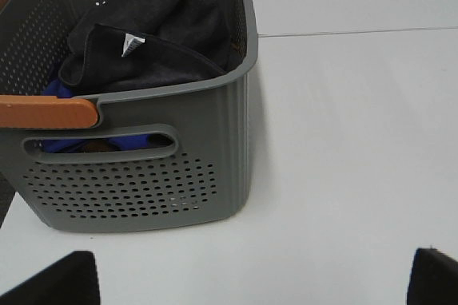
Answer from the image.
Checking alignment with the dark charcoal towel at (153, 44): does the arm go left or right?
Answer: Left
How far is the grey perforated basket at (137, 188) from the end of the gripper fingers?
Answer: 26.4 cm
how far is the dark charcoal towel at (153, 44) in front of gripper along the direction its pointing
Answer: 39.1 cm
